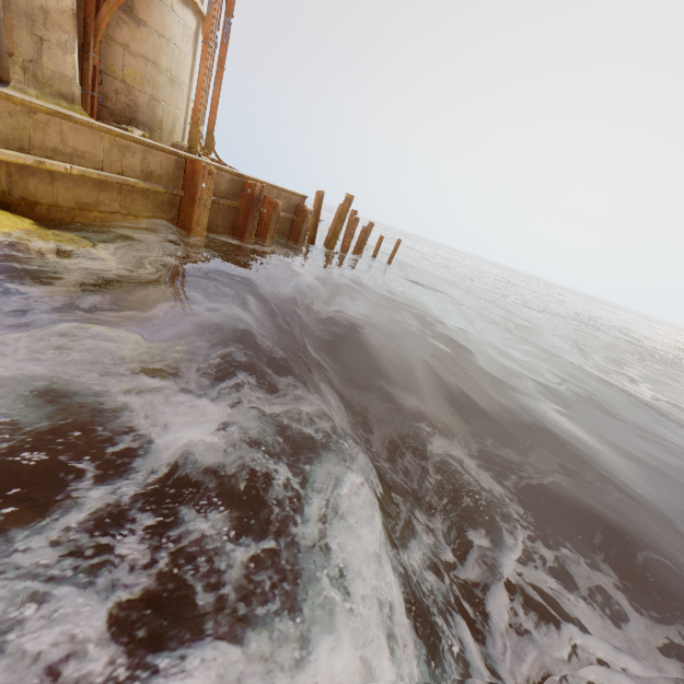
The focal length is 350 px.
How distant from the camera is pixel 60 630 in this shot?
1712mm

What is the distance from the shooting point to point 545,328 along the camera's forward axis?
18932mm

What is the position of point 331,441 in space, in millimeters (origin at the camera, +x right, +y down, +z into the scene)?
(-127, 1151, 4041)

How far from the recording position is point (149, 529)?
2.32 metres

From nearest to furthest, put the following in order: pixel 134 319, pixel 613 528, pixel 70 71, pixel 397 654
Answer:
1. pixel 397 654
2. pixel 613 528
3. pixel 134 319
4. pixel 70 71

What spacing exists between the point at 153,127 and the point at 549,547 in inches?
436

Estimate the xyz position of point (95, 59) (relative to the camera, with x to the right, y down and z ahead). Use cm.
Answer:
(-480, -550, 682)

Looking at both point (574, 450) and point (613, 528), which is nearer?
point (613, 528)

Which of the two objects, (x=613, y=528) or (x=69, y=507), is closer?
(x=69, y=507)

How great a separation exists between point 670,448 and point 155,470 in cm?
989

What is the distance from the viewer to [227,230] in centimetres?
858

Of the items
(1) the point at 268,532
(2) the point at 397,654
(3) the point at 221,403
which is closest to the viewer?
(2) the point at 397,654

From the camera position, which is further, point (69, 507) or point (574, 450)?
point (574, 450)

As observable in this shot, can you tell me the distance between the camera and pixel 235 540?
2.29m

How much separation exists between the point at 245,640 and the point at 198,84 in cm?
1093

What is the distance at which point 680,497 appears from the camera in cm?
555

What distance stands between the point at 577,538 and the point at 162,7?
12044 mm

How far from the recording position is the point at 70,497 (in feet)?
6.86

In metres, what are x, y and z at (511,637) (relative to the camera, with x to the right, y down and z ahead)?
(1.25, 2.18, 2.58)

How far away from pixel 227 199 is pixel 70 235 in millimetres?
3542

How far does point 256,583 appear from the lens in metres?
2.05

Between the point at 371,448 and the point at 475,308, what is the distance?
15.4m

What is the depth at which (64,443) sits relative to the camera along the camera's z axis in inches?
90.9
